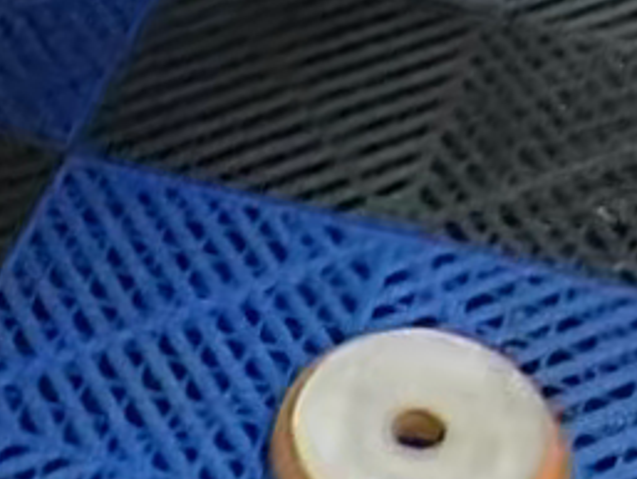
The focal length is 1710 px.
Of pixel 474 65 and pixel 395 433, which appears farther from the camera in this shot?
pixel 474 65

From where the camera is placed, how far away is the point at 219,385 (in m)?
0.884

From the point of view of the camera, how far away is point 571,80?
1039mm

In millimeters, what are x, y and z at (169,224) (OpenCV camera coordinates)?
(-83, -8, 958)

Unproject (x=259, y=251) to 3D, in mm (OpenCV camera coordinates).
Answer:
(-33, 7, 945)

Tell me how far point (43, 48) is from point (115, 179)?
0.130 metres

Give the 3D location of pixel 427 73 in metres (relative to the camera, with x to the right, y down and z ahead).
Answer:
(0.065, -0.099, 1.033)

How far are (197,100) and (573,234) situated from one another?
23.4 cm

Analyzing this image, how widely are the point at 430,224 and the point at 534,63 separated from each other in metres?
0.145

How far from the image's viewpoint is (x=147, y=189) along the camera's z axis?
97.7cm

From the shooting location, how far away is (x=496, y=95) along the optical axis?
102.4 centimetres

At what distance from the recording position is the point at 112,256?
3.092 feet

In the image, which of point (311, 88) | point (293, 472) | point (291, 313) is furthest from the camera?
point (311, 88)

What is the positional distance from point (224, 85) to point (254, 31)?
52 millimetres

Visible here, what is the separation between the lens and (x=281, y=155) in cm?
99.8

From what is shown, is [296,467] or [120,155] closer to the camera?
[296,467]

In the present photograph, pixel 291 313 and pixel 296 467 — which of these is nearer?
pixel 296 467

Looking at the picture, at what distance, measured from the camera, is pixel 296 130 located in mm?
1008

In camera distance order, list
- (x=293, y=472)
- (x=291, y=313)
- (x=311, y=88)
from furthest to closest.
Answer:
(x=311, y=88) > (x=291, y=313) > (x=293, y=472)

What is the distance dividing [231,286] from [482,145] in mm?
183

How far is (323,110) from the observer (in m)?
1.014

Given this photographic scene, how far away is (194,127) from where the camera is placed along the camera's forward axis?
1007mm

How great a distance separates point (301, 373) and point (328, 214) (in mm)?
120
